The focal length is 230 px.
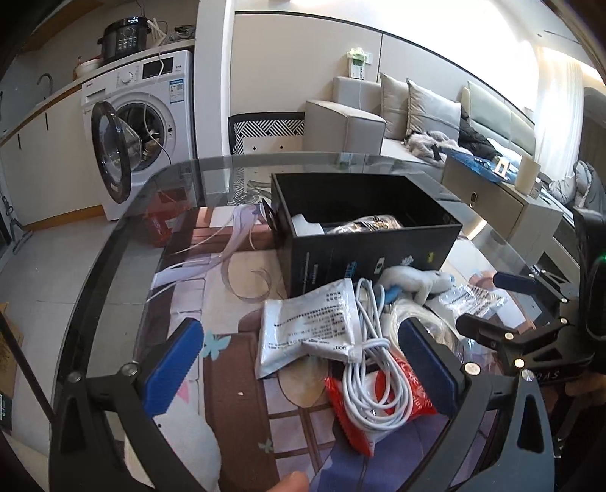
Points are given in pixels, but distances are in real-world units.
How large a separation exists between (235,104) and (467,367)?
169.2 cm

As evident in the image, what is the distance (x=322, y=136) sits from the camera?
114.3cm

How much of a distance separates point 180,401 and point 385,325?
16.2 cm

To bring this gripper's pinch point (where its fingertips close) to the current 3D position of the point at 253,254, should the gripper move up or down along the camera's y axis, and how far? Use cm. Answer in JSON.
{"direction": "up", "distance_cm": 3.1}

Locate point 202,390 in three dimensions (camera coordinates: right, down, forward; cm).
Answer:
(-7.2, 10.1, 13.7)

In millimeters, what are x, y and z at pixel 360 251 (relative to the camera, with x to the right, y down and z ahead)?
(46, 0, 181)

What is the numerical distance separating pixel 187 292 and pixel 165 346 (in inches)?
5.43

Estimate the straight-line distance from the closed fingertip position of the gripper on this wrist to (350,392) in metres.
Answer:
0.059

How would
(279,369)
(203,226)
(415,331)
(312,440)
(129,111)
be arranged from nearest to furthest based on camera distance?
(415,331)
(312,440)
(279,369)
(203,226)
(129,111)

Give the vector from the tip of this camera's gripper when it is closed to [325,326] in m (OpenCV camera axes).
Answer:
(0.017, 0.018, 0.027)

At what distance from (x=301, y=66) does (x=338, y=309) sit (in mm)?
1645

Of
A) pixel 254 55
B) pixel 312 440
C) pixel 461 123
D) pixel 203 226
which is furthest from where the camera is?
pixel 461 123

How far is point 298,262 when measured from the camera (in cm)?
17.3

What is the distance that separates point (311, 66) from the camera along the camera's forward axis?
1.197 metres

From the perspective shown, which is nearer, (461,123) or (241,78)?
(241,78)

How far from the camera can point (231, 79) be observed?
1169mm

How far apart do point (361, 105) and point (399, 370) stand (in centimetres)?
163.3

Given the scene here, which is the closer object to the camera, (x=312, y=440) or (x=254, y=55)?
(x=312, y=440)

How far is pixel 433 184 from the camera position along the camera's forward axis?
1.626ft

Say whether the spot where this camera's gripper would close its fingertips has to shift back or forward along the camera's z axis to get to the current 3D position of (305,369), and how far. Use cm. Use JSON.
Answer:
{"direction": "forward", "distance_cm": 2.8}

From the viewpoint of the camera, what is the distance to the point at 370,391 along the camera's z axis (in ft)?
0.422

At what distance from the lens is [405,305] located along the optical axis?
0.591ft

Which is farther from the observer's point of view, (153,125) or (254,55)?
(254,55)

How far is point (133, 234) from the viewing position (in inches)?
10.57

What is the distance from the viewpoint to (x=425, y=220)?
249mm

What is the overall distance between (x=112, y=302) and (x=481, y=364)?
37.6 cm

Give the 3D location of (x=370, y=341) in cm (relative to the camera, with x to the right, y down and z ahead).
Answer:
(4.5, 5.9, 13.8)
